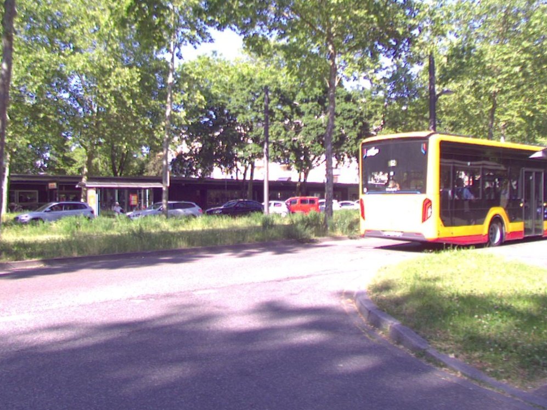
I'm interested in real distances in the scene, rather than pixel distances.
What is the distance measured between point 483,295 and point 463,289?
0.53 metres

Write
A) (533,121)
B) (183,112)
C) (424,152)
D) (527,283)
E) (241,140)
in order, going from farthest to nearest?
1. (533,121)
2. (241,140)
3. (183,112)
4. (424,152)
5. (527,283)

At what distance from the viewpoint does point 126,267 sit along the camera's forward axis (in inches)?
500

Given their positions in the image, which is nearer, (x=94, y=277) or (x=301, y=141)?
(x=94, y=277)

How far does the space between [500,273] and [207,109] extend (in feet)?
146

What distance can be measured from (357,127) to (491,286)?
162 ft

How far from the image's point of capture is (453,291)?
808cm

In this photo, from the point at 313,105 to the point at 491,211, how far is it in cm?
4103

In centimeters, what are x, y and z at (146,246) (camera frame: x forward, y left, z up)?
(1487, 351, -110)

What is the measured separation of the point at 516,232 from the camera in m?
17.5

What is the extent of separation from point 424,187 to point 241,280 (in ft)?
20.7

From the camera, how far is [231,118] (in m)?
52.9

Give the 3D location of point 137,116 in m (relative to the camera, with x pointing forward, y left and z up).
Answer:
(40.42, 10.23, 6.46)

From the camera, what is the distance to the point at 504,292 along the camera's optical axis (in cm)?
812

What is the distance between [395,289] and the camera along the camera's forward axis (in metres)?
8.47

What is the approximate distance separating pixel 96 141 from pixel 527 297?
37789 mm

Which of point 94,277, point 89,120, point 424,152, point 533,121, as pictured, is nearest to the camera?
point 94,277

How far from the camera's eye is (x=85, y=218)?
2973cm

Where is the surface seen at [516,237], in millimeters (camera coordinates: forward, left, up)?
(17447, -7439, -964)

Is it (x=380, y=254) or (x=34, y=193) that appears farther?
(x=34, y=193)

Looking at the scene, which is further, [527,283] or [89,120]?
[89,120]

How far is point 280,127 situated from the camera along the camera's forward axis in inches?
2020

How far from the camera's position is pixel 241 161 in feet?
177
